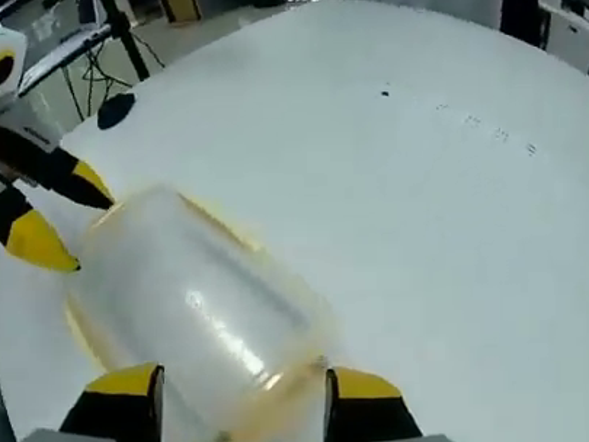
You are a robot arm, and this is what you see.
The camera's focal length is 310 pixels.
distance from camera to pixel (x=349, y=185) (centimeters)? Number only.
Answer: 28.9
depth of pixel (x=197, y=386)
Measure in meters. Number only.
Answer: 0.181
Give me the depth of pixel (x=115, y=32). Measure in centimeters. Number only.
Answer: 57.9
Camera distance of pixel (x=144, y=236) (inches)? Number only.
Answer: 10.5
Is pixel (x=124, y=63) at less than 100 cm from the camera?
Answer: No.
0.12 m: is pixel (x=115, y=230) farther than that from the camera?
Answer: Yes.
